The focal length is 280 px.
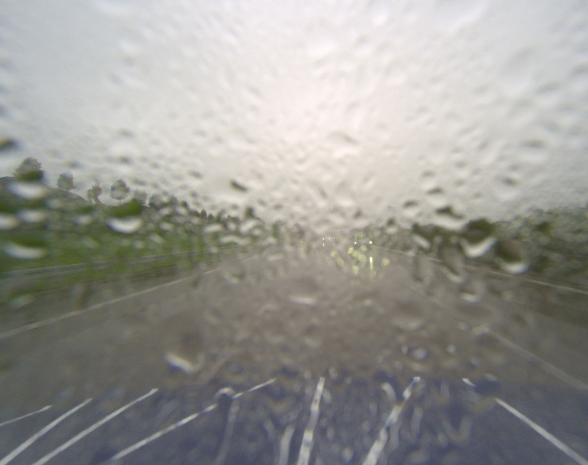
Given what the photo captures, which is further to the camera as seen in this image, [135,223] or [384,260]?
[135,223]

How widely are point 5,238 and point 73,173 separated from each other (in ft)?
87.1

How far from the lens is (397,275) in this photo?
10.4 m

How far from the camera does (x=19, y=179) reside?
42986 millimetres

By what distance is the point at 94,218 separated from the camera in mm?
40365

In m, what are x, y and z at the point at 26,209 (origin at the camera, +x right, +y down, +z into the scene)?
(-29.79, -2.55, 35.13)

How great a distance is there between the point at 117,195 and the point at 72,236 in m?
27.6

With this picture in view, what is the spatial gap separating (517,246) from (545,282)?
8.49ft

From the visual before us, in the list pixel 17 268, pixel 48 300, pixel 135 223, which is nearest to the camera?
pixel 48 300

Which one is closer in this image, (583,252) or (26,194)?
(583,252)

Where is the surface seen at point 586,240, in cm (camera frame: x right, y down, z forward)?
(899, 24, 762)

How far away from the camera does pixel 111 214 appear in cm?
4821

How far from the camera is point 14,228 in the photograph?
29000 millimetres

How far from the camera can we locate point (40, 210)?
36.9 meters

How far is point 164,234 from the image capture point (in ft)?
163

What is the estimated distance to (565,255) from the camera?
27.3 feet

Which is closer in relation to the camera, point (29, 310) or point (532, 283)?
point (29, 310)

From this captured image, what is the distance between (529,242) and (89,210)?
51949mm

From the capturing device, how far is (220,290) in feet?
29.6

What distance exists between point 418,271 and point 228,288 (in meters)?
7.65

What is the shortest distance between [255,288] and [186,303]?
7.60 feet

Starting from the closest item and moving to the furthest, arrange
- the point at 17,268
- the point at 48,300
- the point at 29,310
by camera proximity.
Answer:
the point at 29,310 → the point at 48,300 → the point at 17,268

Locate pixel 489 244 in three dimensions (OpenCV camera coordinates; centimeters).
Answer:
(930, 56, 1225)
